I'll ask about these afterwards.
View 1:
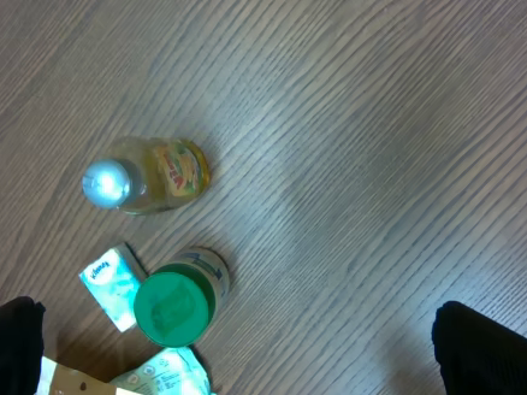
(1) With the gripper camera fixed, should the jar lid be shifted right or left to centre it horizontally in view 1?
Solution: right
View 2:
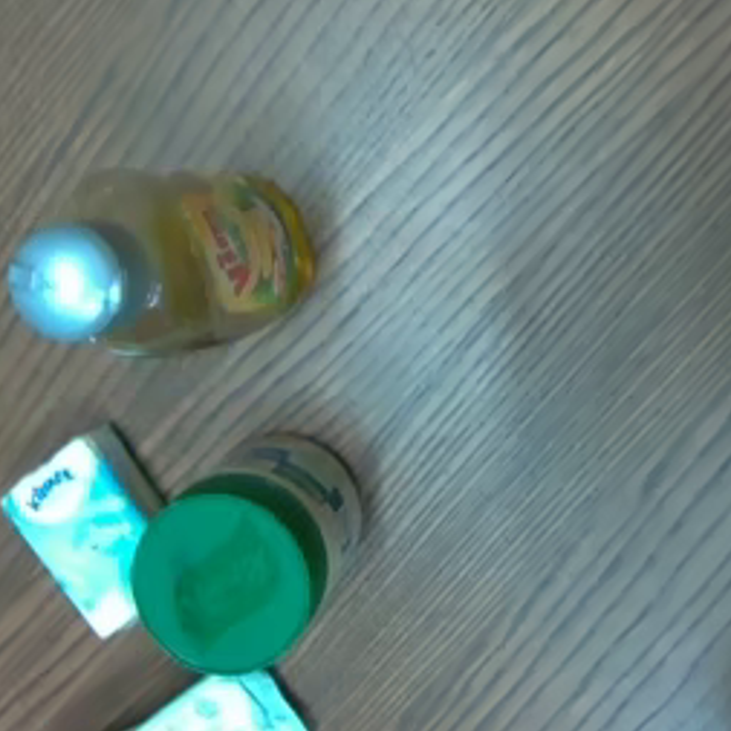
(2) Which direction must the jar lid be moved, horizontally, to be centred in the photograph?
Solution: right
